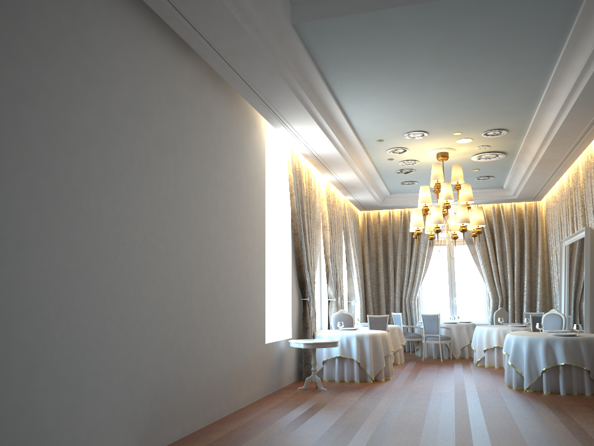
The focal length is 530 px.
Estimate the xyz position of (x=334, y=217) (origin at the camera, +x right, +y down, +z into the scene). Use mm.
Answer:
(892, -140, 12451)

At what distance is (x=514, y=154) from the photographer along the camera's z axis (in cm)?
1079

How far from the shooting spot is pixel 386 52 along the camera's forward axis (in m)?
6.33

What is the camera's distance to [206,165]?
20.7 ft

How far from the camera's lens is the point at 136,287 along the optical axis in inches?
189

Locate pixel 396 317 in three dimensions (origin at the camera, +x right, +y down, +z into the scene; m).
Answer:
(2.57, 2.42, 13.58)

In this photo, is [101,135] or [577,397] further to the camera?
[577,397]

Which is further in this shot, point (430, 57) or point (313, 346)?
point (313, 346)

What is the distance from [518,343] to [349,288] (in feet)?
20.4

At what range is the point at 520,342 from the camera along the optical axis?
836 centimetres

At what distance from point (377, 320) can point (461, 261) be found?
36.9ft

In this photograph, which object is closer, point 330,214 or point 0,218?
point 0,218

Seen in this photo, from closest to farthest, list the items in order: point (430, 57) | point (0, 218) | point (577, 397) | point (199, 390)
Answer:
point (0, 218) < point (199, 390) < point (430, 57) < point (577, 397)

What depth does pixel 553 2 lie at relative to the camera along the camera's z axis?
5.30 m

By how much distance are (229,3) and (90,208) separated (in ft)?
7.43

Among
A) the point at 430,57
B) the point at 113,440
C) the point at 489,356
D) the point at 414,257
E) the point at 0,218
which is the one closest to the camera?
the point at 0,218

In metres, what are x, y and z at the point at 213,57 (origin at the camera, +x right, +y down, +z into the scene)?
(-0.92, -1.83, 5.86)

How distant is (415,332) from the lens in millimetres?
13860

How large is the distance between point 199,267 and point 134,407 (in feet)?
5.86

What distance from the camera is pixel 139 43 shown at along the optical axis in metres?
5.04

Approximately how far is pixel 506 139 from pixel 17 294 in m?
8.70

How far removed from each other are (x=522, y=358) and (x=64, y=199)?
7261mm

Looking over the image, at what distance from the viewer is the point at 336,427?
585cm
